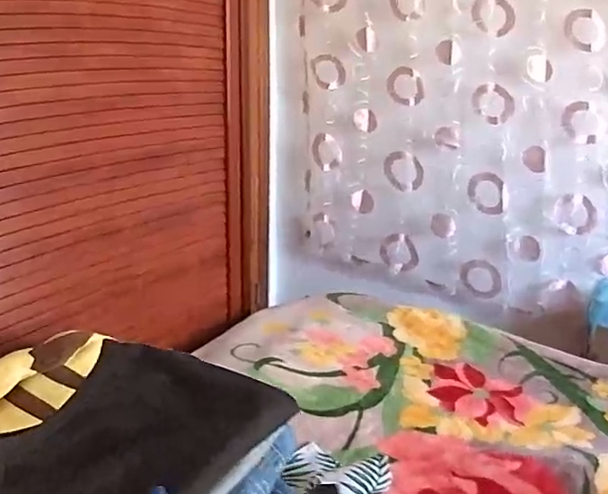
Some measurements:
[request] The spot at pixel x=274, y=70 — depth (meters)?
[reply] About 2.335 m.
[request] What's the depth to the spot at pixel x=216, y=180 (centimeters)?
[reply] Estimated at 133.3 cm.
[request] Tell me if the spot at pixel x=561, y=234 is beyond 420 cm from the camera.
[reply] No.
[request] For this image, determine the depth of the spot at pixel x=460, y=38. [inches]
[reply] Approximately 74.0 in.
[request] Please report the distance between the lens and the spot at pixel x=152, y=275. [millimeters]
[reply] I'd estimate 1210 mm.
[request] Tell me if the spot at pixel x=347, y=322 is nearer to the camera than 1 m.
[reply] No.
